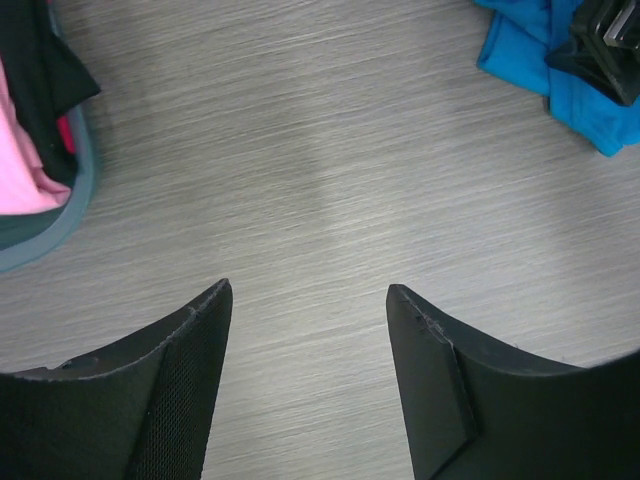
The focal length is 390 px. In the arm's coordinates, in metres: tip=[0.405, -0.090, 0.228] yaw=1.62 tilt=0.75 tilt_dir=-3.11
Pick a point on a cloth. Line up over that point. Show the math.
Cloth: at (527, 29)
Spot straight below the gripper: (311, 232)
Gap right in the picture ≈ 0.178 m
Gap up in the picture ≈ 0.169 m
Picture right, in the arm's axes = (cos(yaw), sin(yaw)) = (cos(1.62), sin(1.62)) = (-0.049, 0.999)
Picture up, in the arm's axes = (-sin(yaw), cos(yaw)) = (-0.999, -0.049)
Move = gap right · picture right + gap up · picture up = 0.178 · (-0.049, 0.999) + 0.169 · (-0.999, -0.049) = (-0.178, 0.170) m
Goal = tip + move = (0.405, -0.090) + (-0.178, 0.170) = (0.227, 0.080) m
Length of the move = √((-0.178)² + 0.170²) = 0.246 m
Lined up already (within 0.02 m)? 0.246 ≥ 0.02, so no
